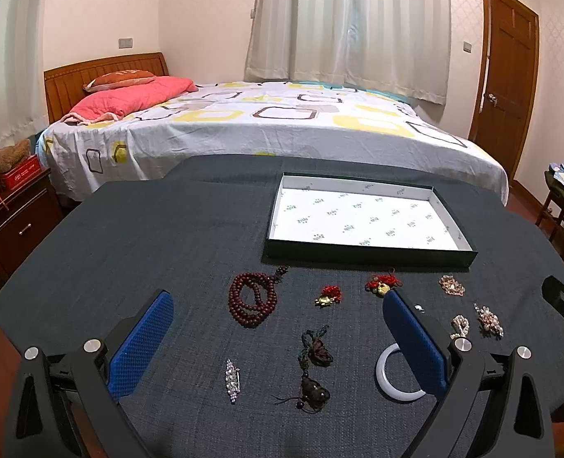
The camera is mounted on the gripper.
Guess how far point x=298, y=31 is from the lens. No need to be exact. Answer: 149 cm.
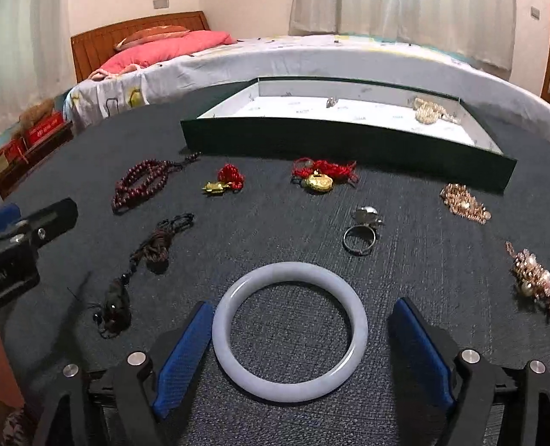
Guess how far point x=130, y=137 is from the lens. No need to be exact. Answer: 35 cm.
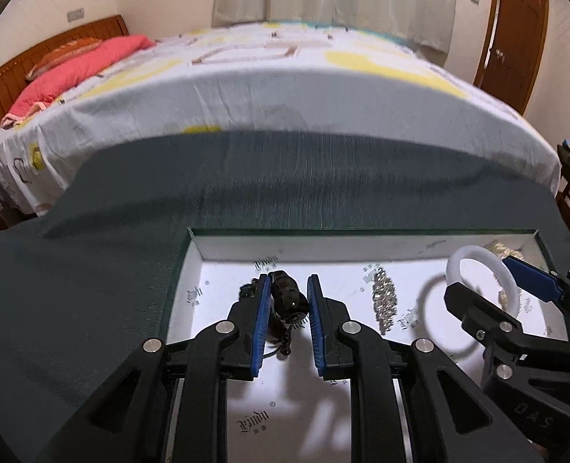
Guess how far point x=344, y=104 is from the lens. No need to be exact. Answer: 30 cm.
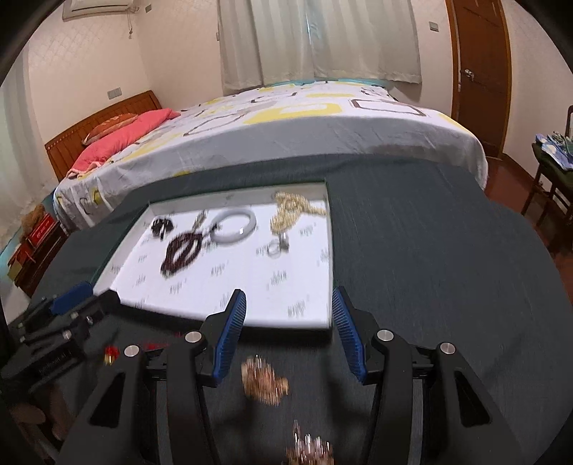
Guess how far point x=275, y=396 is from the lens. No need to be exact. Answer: 14 cm.
